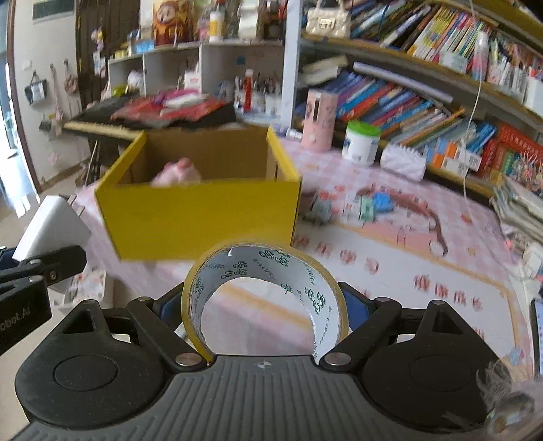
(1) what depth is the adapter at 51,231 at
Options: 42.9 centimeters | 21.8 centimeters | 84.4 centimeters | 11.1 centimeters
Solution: 11.1 centimeters
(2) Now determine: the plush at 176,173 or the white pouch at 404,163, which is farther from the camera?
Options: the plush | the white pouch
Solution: the white pouch
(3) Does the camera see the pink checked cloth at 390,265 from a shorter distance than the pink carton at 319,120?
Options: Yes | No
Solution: Yes
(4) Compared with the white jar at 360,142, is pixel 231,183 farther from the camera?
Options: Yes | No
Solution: No
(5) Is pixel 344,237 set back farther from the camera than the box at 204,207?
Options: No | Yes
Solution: Yes
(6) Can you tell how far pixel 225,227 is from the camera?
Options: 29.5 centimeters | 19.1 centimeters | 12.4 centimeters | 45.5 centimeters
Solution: 29.5 centimeters
